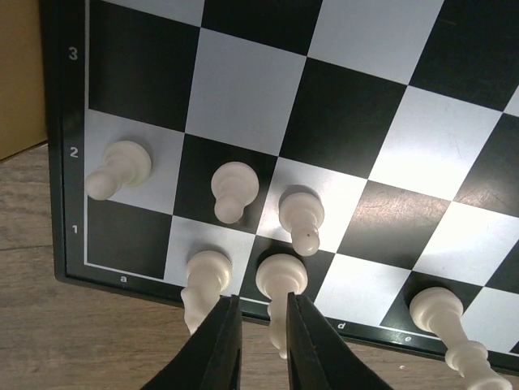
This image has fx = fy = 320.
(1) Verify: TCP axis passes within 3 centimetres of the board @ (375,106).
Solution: No
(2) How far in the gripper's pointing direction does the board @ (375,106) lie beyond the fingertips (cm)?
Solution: 2.9 centimetres
